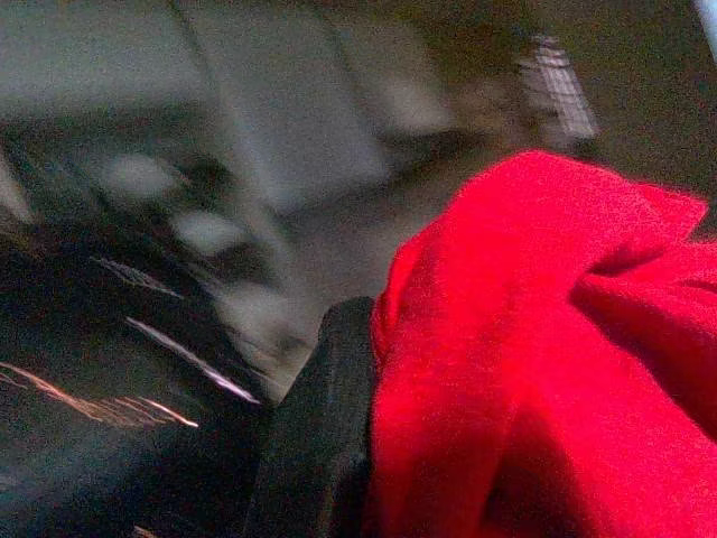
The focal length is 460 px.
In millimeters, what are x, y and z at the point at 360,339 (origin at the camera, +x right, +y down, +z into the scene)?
(0, 11, 71)

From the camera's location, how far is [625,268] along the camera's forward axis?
6.5 centimetres

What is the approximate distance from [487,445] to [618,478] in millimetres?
15

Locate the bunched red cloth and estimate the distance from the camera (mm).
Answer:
(538, 360), 57 mm

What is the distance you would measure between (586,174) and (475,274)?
24 mm

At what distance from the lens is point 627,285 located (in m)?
0.060

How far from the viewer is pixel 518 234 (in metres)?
0.062

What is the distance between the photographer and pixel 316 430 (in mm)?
61

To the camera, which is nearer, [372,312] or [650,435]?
[650,435]

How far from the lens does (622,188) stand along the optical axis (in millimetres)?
66

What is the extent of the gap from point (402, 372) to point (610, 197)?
3.8 cm

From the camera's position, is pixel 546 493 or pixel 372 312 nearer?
pixel 546 493

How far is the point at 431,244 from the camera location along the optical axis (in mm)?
67

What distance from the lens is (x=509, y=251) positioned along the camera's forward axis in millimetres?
61

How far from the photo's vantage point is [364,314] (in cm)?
7.7

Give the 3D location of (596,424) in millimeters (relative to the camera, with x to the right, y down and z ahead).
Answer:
(28, 19, 55)
